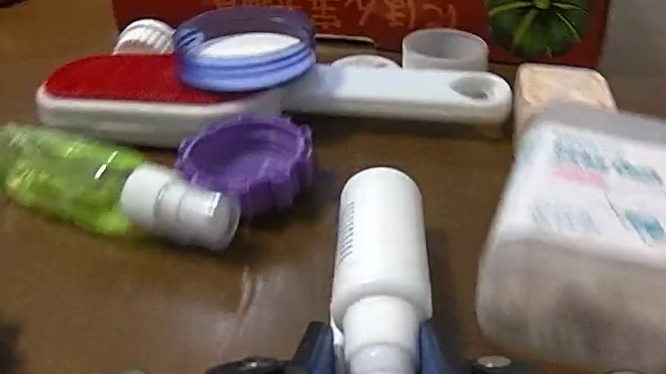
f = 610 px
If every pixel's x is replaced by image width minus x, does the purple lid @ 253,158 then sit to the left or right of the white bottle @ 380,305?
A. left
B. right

B.

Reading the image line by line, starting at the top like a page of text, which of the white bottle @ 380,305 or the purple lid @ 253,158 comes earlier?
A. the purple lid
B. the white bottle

A.

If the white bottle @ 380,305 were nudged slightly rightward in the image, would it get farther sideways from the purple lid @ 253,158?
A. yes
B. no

A.

